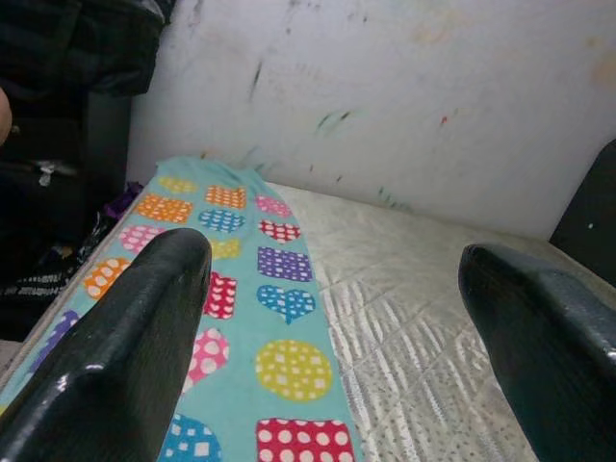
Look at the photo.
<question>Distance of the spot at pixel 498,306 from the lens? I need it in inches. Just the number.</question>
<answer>3.3</answer>
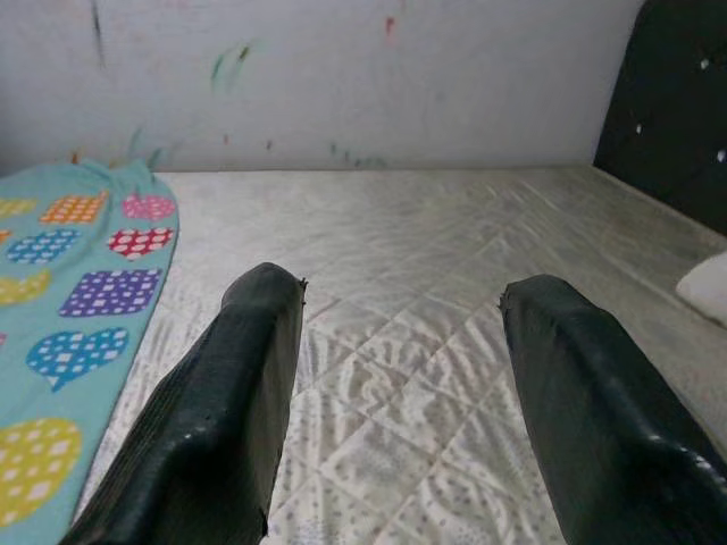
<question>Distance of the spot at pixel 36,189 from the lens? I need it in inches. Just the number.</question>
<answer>43.6</answer>
